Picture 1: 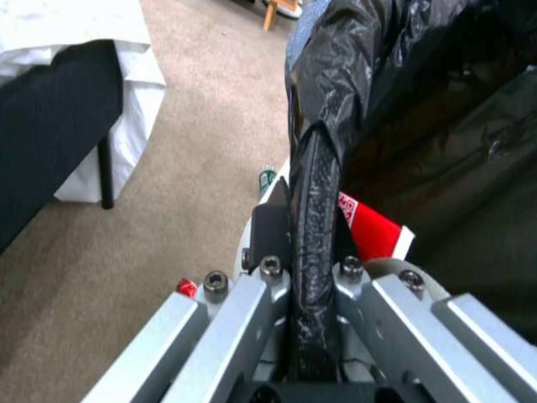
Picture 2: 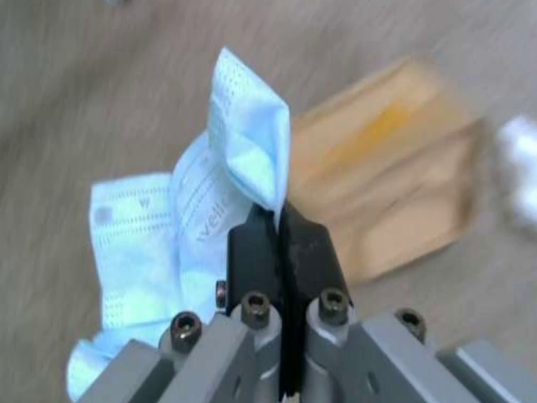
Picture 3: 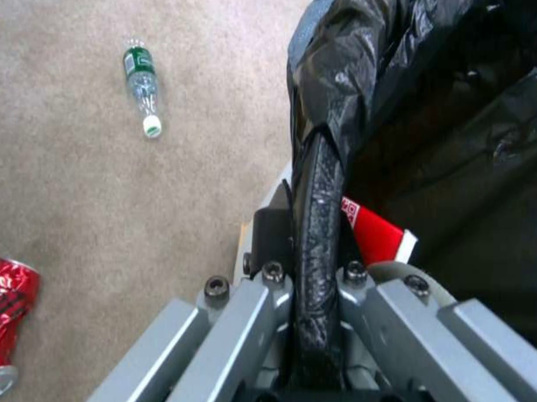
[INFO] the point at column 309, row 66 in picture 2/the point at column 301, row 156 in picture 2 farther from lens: The point at column 309, row 66 in picture 2.
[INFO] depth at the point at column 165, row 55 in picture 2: 41.4 cm.
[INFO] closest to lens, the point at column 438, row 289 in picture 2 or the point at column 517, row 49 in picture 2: The point at column 438, row 289 in picture 2.
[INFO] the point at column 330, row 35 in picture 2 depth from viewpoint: 40.6 cm.
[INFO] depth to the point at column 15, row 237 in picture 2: 35.9 cm.
